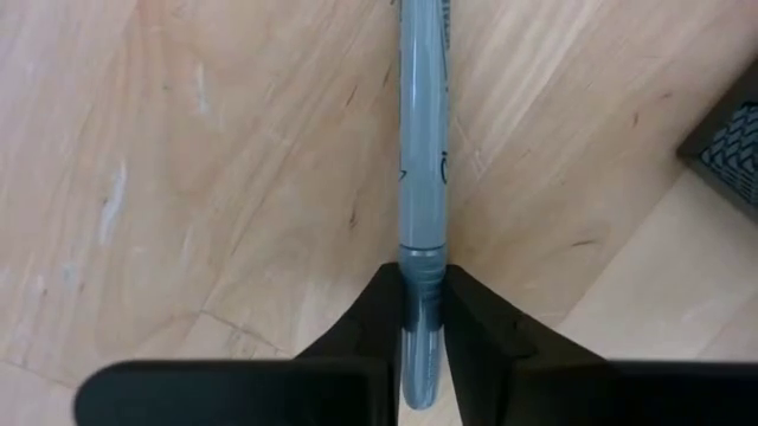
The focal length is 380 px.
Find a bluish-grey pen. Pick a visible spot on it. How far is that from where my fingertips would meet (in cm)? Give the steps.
Where the fingertips would meet: at (418, 280), depth: about 10.9 cm
Bluish-grey pen: at (430, 185), depth: about 9.0 cm
Ahead = object depth - fingertip depth = 9.0 - 10.9 = -1.9 cm
Right of the fingertips: about 0.1 cm
Down from the fingertips: about -2.5 cm
Total distance = sqrt(ahead^2 + right^2 + down^2) = sqrt((-1.9)^2 + 0.1^2 + (-2.5)^2) = 3.1 cm
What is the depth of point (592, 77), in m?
0.087
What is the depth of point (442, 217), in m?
0.092
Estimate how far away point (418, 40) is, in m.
0.081
